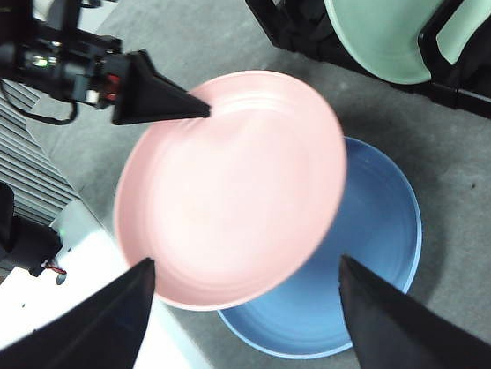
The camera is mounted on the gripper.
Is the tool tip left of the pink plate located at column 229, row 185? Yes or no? No
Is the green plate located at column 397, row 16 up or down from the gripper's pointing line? up
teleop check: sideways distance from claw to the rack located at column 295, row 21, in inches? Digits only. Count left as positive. -2.2
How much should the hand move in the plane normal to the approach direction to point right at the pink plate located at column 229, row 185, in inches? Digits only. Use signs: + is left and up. (0.5, -2.3)
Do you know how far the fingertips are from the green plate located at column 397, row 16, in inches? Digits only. 11.8
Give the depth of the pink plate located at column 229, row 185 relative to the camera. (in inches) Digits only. 13.2
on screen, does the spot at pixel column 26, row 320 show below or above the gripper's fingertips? Below
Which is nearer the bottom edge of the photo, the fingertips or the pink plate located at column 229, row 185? The fingertips
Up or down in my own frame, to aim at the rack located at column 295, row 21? up
